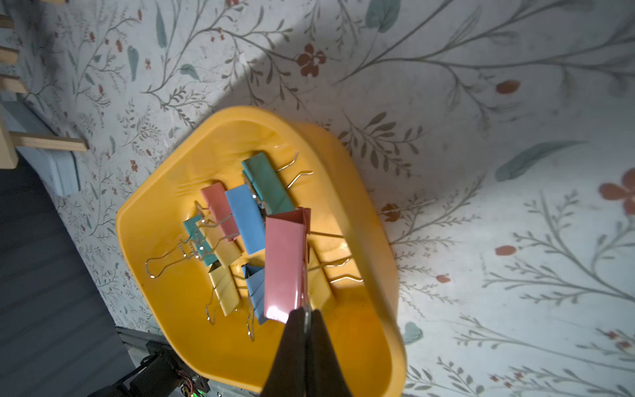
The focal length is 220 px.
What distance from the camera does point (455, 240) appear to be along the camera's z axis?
131 millimetres

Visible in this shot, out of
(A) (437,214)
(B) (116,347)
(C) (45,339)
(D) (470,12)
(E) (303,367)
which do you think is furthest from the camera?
(B) (116,347)

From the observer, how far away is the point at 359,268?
0.300ft

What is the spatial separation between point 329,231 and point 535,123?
124 mm

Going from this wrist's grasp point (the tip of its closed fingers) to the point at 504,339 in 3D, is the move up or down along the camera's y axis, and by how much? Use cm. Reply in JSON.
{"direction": "down", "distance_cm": 3.1}

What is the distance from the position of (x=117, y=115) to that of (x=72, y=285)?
0.540 meters

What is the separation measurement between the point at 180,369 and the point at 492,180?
538mm

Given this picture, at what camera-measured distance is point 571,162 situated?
0.324ft

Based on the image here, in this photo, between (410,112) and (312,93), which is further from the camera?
(312,93)

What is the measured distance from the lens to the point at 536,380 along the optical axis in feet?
0.434

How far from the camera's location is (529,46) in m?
0.095

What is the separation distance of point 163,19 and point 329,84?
0.546 feet

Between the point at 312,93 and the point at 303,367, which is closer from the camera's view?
the point at 303,367

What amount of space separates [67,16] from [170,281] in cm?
32.0

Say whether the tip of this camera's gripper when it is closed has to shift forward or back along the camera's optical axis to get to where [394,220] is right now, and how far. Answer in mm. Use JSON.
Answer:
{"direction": "forward", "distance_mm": 50}

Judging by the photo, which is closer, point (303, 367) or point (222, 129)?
point (303, 367)

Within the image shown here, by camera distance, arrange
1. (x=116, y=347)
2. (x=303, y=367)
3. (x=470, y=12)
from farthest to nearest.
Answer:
1. (x=116, y=347)
2. (x=470, y=12)
3. (x=303, y=367)

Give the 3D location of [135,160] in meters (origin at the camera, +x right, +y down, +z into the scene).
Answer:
(-0.221, -0.040, 0.286)

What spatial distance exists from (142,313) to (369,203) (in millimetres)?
532

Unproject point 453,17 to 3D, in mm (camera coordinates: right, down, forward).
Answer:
(68, -77, 104)

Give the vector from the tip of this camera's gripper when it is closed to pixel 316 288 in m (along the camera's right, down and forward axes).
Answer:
(0.006, 0.019, 0.080)

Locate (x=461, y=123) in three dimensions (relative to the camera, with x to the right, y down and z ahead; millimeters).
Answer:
(79, -34, 114)

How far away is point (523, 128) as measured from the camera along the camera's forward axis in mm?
103

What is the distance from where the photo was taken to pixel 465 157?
117 mm

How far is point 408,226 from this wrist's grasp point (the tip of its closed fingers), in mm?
85

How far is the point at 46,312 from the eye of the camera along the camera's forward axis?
0.513m

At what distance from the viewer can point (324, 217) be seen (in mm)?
167
